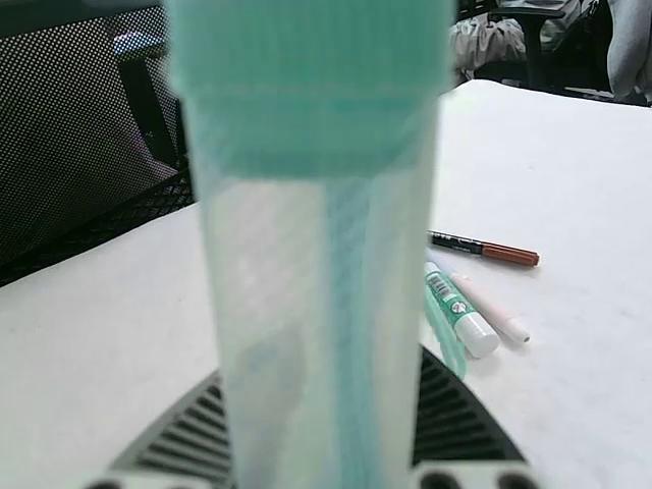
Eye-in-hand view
More than 710 mm between the camera and point column 200, row 306?
1. Yes
2. No
2
Depth estimate for point column 574, row 256, please.
1. 356 mm
2. 93 mm
3. 145 mm
4. 227 mm
1
What's the camera depth reading for point column 207, row 356?
1. 283 mm
2. 549 mm
3. 146 mm
4. 75 mm
1
What is the distance between the camera and point column 492, row 348?
1. 66 mm
2. 278 mm
3. 106 mm
4. 172 mm
2
Say whether point column 86, row 281 is located less than 200 mm from the camera that shot this.
1. No
2. Yes
1
